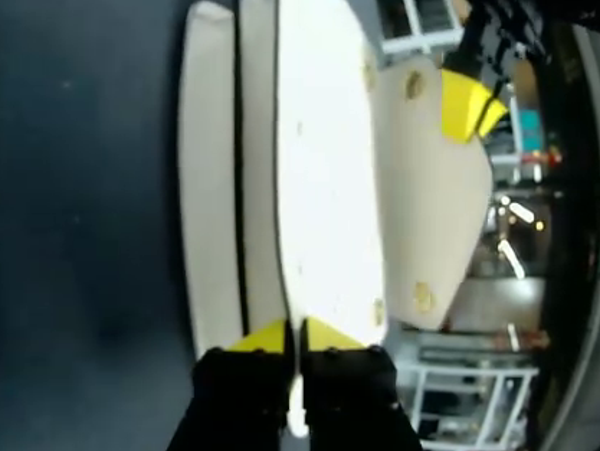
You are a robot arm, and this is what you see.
Give me the depth of point (x=292, y=260). Round it.
0.10m from the camera.
How far apart are point (x=49, y=294) and point (x=517, y=270) in real space, point to point? Round it.
roughly 4.97m
How far away from the viewer does point (x=409, y=395) sit? Round it.
Looks like 3.19m.
